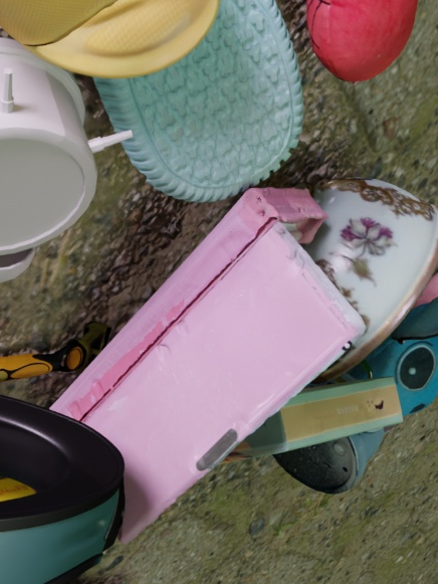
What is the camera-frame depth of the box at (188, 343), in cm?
60.8
